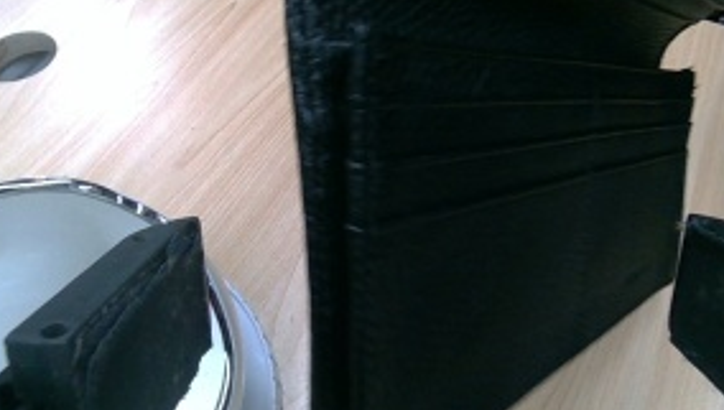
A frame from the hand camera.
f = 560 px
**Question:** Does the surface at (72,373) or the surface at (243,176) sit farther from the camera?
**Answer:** The surface at (243,176)

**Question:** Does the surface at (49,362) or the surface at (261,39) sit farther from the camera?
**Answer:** The surface at (261,39)

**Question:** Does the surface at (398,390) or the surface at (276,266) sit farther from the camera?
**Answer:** The surface at (276,266)

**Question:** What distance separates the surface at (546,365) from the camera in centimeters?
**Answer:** 13.9 centimetres

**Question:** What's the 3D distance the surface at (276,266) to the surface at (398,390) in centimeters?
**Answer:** 19.5 centimetres

